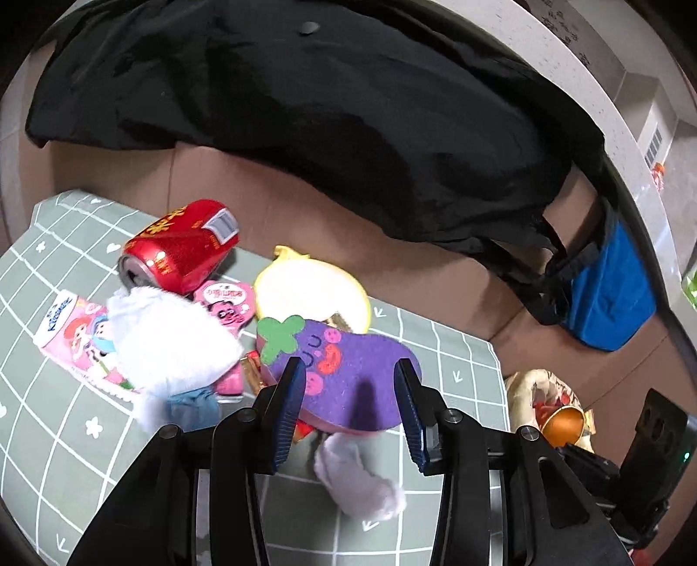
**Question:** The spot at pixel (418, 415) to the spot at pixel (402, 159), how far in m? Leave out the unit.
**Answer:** 0.153

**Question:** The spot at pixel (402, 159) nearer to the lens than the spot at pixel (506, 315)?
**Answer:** yes

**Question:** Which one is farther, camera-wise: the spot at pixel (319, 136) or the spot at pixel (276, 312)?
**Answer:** spot at pixel (276, 312)

